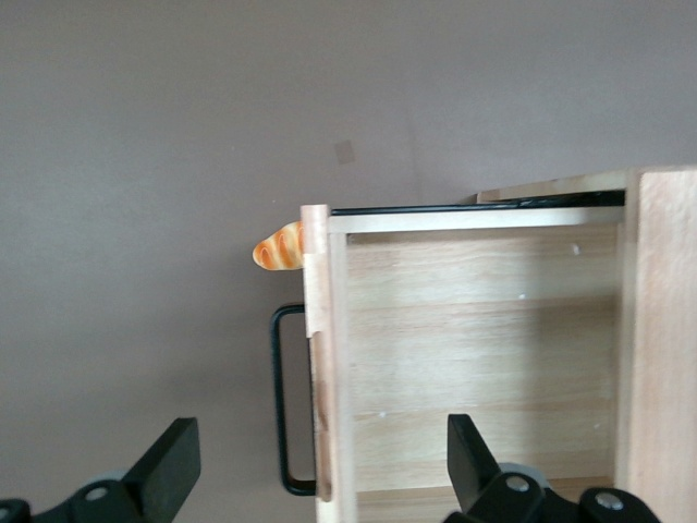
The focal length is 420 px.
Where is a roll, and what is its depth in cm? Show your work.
Pixel: (281, 245)
Endpoints: (277, 231), (279, 270)
Size in the image = √((279 - 277)² + (270 - 231)²) = 39 px
Real size ≈ 5.2 cm
Distance from the camera = focal length · real size / size in the image = 420 · 5.2 / 39 = 56.0 cm
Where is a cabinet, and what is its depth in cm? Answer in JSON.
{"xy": [660, 326], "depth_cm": 28.5}
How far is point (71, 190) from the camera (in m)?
0.574
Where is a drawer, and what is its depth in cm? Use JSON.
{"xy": [480, 326], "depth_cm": 40.4}
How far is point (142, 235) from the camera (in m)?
0.586
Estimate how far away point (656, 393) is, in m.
0.291
